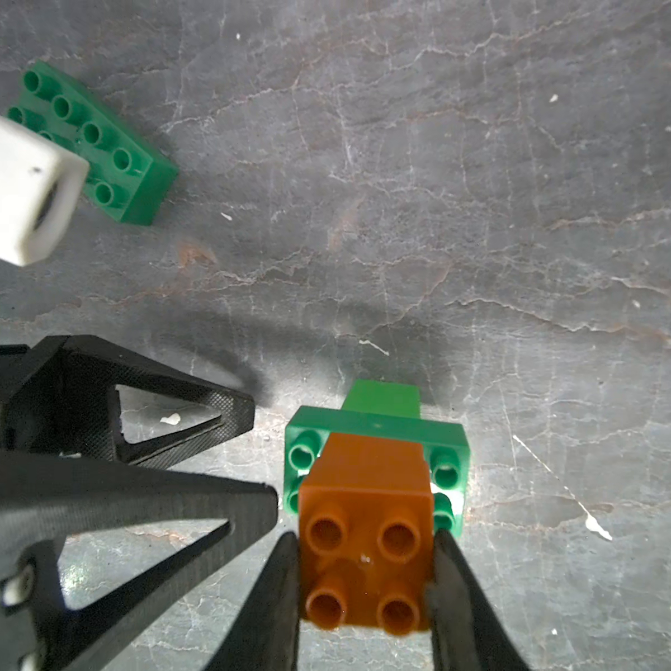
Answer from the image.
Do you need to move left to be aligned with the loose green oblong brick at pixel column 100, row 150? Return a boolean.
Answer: True
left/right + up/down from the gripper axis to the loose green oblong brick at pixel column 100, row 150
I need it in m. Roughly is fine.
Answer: Left 0.12 meters and up 0.08 meters.
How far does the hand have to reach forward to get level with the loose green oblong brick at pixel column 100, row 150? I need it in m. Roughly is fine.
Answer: 0.12 meters.
